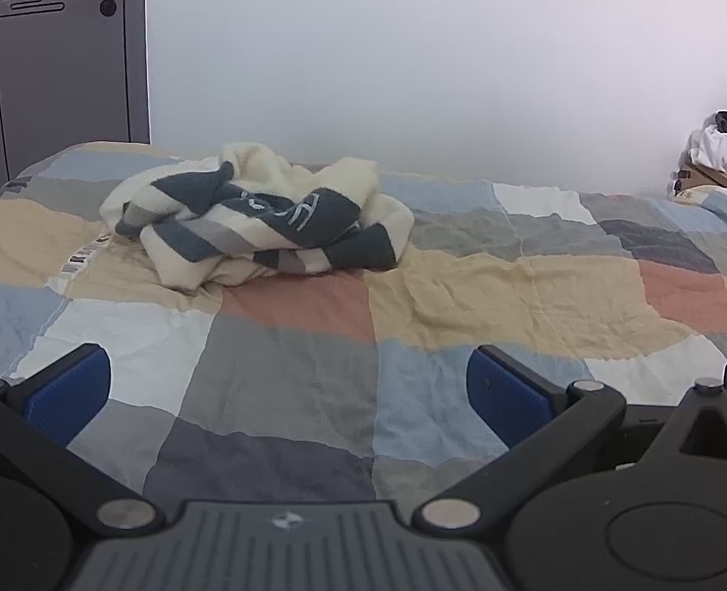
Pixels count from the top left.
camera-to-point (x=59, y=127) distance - 1.44 m
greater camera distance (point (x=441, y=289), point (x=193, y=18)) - point (x=193, y=18)
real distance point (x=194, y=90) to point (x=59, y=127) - 0.46 m
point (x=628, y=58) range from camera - 1.32 m
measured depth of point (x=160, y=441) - 0.43 m
